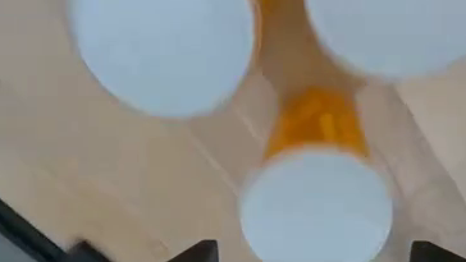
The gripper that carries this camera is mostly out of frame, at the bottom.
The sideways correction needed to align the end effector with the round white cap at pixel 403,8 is 0.6 in to the right.
